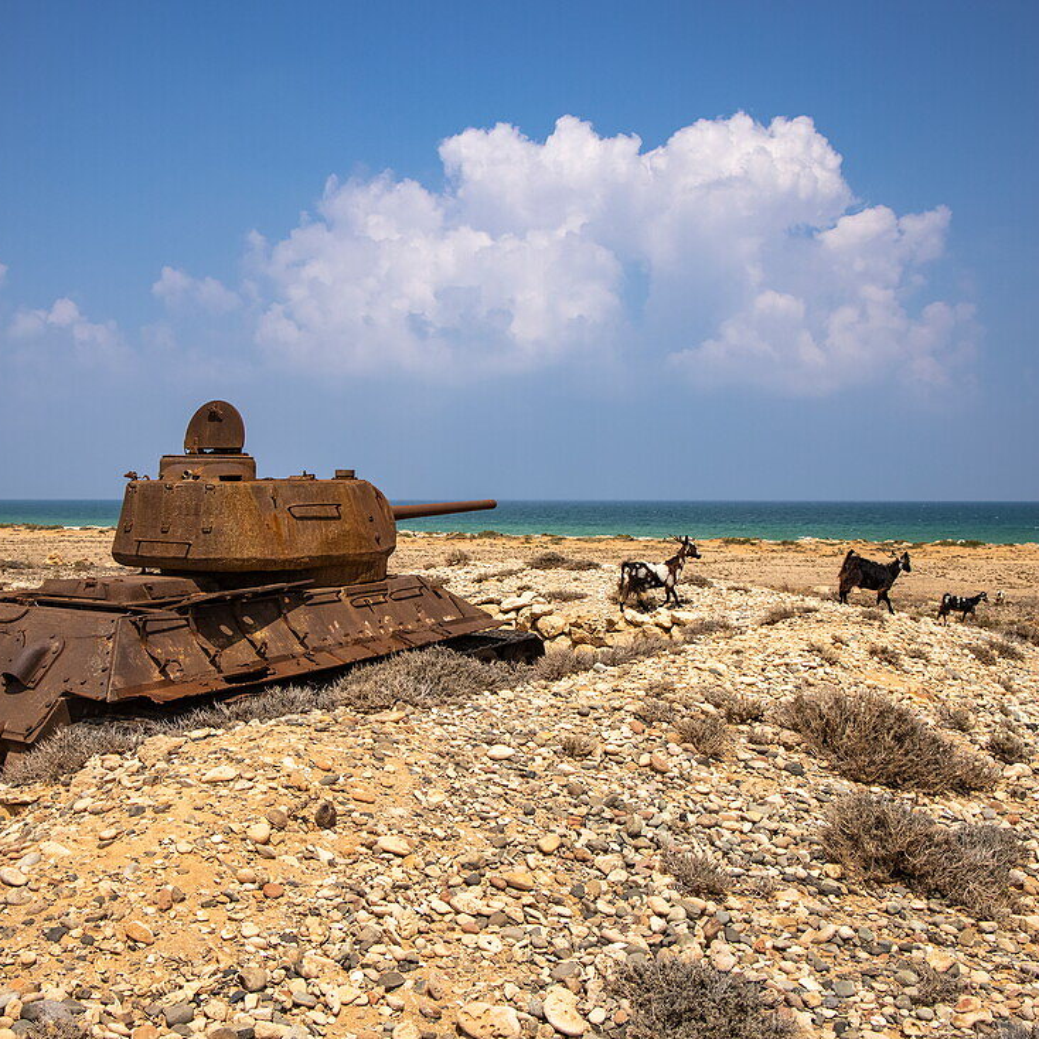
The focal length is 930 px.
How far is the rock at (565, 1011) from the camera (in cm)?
507.4
